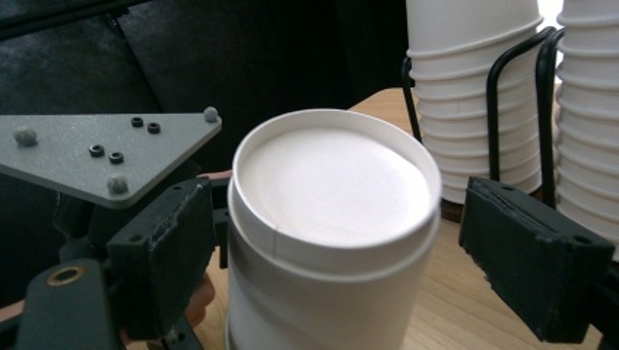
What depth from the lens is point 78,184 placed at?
3.61 inches

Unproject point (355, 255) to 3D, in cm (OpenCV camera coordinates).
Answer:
(1.2, 2.1, 8.3)

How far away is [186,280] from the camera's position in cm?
7.4

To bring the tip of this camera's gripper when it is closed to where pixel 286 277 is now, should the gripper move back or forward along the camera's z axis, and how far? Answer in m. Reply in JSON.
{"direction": "back", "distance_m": 0.024}

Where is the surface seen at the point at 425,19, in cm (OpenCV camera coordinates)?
(7.8, -10.3, 20.8)

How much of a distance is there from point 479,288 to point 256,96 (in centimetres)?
115.0

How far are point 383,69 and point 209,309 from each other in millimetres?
1400

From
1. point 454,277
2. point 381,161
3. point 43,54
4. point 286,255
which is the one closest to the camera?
point 286,255

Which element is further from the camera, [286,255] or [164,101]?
[164,101]

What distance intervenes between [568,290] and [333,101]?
4.645 ft

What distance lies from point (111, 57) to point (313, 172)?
1.080m

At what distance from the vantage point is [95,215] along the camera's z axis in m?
0.111

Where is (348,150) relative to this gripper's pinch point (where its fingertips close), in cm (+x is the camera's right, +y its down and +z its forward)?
(0.5, -1.7, 0.1)

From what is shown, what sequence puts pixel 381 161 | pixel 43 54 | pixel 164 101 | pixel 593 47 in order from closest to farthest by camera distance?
pixel 381 161 < pixel 593 47 < pixel 43 54 < pixel 164 101

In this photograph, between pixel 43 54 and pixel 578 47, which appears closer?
pixel 578 47

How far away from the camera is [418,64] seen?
0.741 feet

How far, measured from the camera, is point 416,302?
207mm

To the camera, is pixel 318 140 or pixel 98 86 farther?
pixel 98 86

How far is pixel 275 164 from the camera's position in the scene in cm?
10.8

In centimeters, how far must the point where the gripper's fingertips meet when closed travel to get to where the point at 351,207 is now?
1.5

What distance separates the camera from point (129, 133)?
0.367 feet

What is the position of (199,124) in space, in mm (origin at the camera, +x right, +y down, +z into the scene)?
(-43, -20, 125)

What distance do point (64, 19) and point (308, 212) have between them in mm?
1096

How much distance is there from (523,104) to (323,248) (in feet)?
0.640

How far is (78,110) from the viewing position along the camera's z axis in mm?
916

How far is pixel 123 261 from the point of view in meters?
0.060

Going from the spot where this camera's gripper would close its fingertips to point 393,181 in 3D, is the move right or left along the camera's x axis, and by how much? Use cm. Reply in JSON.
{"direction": "right", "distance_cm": 1.9}
